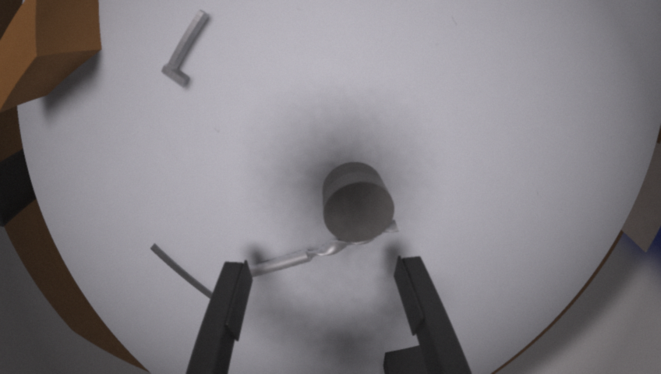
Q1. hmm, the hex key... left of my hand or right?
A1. left

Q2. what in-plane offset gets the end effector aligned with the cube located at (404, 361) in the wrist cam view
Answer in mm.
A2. 83 right, 171 down

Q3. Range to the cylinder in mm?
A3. 101

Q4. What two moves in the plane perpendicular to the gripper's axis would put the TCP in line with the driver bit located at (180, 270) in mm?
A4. 102 left, 33 down

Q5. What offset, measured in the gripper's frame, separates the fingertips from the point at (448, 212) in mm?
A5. 76 right, 11 up, 29 forward

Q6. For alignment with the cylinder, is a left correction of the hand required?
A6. no

